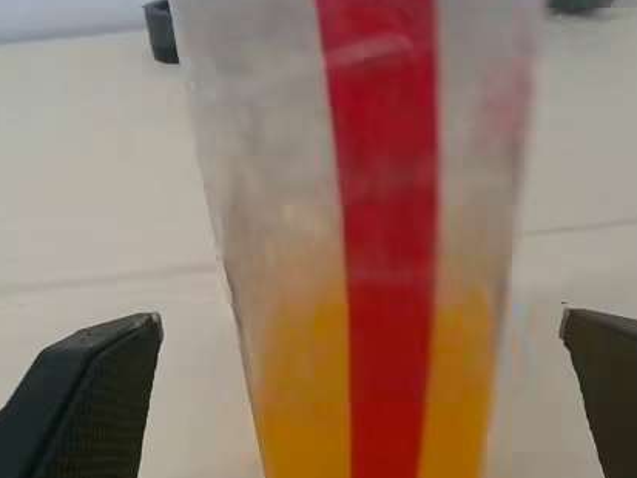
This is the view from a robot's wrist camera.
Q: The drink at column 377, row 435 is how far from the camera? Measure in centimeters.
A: 9.9
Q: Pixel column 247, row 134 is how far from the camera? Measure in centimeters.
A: 8.1
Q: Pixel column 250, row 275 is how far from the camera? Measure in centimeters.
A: 9.0
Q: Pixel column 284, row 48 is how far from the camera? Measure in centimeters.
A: 7.6
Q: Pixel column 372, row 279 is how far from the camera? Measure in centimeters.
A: 8.7
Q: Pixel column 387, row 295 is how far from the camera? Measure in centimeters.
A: 8.8
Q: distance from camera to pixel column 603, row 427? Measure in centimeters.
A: 8.6
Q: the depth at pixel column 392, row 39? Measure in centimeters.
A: 7.4
